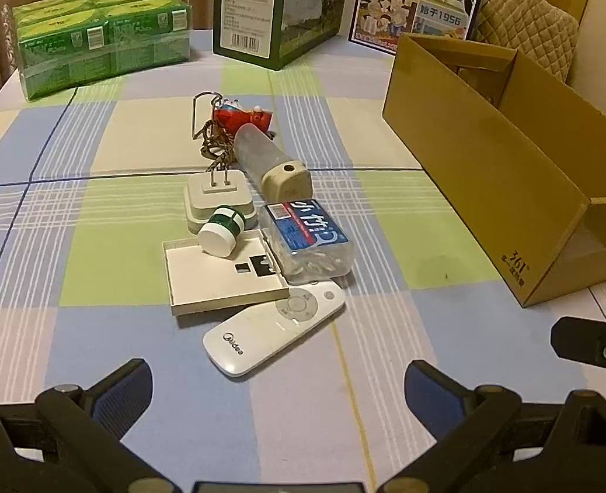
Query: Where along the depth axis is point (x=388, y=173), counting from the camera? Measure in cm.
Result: Around 49.2 centimetres.
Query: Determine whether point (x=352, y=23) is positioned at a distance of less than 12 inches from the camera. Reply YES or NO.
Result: NO.
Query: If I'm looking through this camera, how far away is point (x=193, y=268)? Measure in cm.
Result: Around 35.0 centimetres.
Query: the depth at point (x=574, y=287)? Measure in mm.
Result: Around 381 millimetres.
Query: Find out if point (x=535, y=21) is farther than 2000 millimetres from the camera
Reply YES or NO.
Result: NO.
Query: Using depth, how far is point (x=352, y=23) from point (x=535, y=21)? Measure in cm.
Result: Around 44.0 centimetres.
